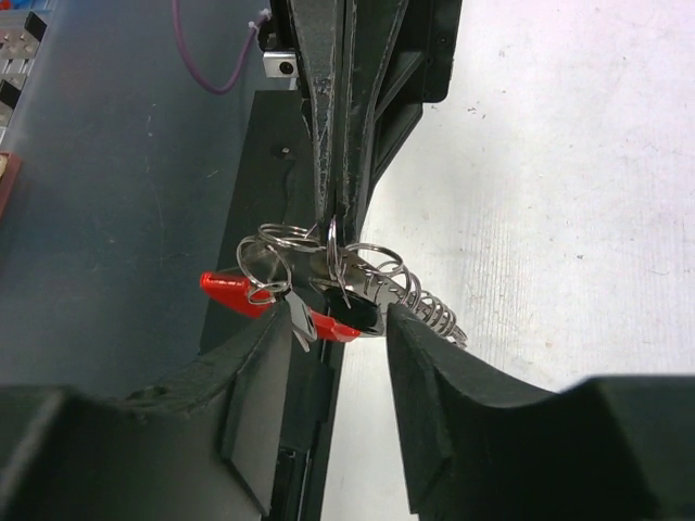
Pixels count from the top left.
Q1. Which has the lower depth value, the spot at pixel (x=102, y=341) or the spot at pixel (x=155, y=398)?
A1. the spot at pixel (x=155, y=398)

Q2. Could you tell me how far apart the spot at pixel (x=671, y=277) and the spot at pixel (x=102, y=341) really are in centimetres?
A2. about 59.7 cm

Q3. please estimate depth for the spot at pixel (x=90, y=339)
Use centimetres.
A3. about 48.9 cm

Q4. Kindly provide the distance between the spot at pixel (x=90, y=339) and the spot at pixel (x=155, y=398). Use centimetres.
A4. about 50.0 cm

